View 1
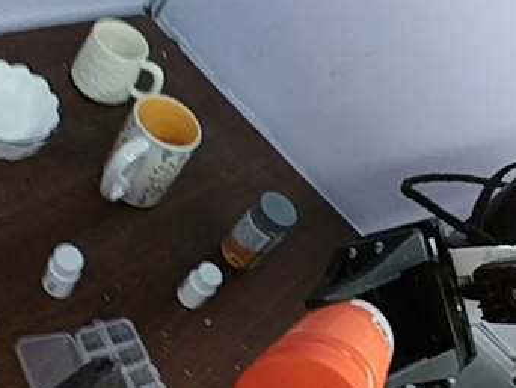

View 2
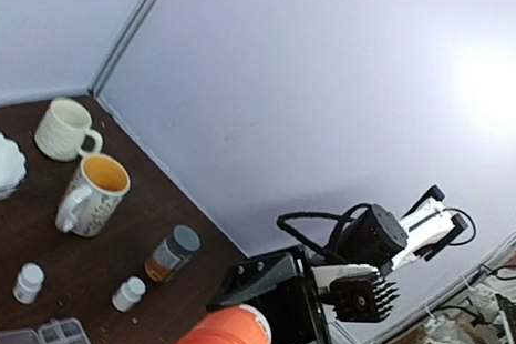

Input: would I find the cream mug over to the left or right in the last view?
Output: left
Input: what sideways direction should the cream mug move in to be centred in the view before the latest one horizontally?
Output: right
